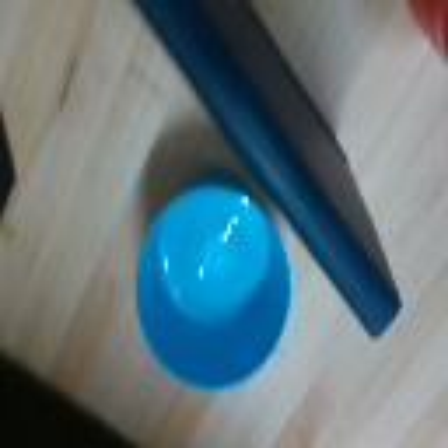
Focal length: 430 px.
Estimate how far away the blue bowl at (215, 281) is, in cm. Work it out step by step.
Actual size ≈ 11.8 cm
Edges: (138, 281), (288, 281)
Size in pixels = 288 − 138 = 150 px
Distance from the camera = focal length × actual size / size in pixels = 430 × 11.8 / 150 = 33.8 cm
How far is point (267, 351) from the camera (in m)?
0.34
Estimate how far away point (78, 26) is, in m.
0.33
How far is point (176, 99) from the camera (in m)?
0.34
